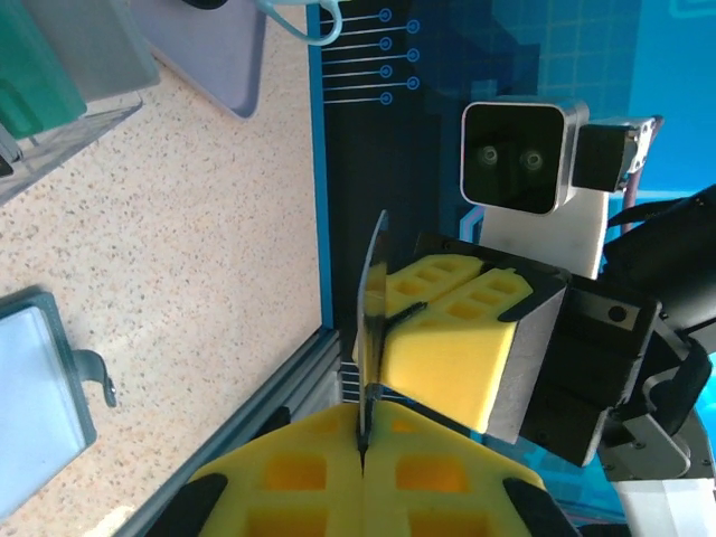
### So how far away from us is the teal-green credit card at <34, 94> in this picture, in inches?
Close to 7.0 in.

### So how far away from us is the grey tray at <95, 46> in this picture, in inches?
Close to 7.7 in.

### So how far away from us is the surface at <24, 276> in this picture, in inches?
Close to 9.2 in.

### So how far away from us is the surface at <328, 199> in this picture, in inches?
Close to 27.6 in.

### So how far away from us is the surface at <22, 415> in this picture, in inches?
Close to 8.9 in.

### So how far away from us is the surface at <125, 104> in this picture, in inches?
Close to 11.4 in.

